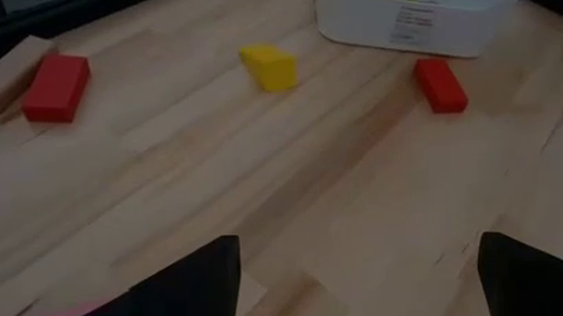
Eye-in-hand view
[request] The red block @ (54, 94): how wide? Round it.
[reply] 3 cm wide.
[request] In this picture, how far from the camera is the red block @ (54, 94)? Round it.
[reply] It's 32 cm away.
